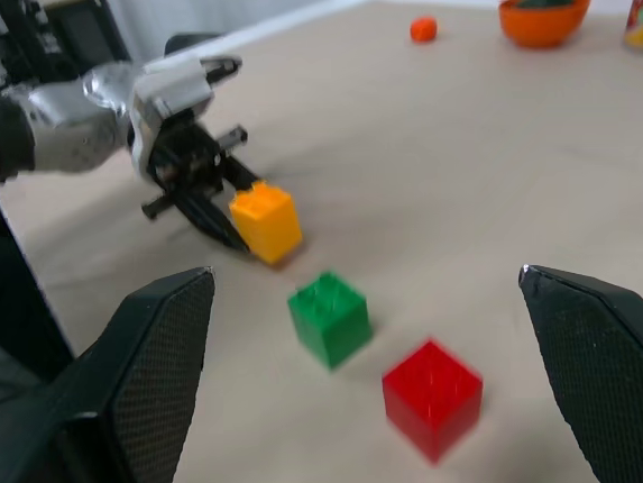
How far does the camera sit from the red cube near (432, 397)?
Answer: roughly 17.5 cm
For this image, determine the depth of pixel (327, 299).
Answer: roughly 22.6 cm
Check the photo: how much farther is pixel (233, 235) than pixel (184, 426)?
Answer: roughly 22.6 cm
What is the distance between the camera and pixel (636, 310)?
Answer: roughly 7.1 cm
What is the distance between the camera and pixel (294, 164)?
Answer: roughly 41.1 cm
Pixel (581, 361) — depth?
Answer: roughly 7.8 cm
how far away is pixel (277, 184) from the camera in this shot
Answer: roughly 39.0 cm
